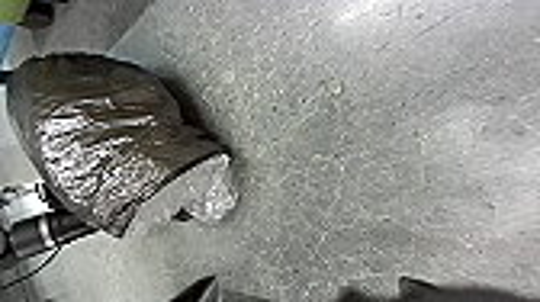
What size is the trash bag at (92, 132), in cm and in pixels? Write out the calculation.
Real size ≈ 18.6 cm
Endpoints: (42, 174), (156, 79)
Size in pixels = √((156 − 42)² + (174 − 79)²) = 148 px
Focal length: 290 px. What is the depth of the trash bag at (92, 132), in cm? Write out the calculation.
Depth = focal length × real size ÷ size in pixels = 290 × 18.6 ÷ 148 = 36.4 cm
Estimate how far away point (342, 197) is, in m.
0.339
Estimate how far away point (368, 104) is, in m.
0.297
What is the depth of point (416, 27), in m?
0.256
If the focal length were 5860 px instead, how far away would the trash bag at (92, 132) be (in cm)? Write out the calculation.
Depth = focal length × real size ÷ size in pixels = 5860 × 18.6 ÷ 148 = 736.5 cm
